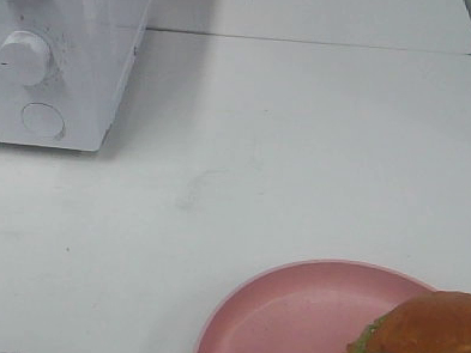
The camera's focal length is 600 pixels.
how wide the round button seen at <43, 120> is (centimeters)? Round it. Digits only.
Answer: 4
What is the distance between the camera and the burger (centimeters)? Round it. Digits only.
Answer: 30
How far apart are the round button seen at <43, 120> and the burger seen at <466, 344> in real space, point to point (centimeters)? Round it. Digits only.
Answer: 37
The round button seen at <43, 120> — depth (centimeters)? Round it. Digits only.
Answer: 51
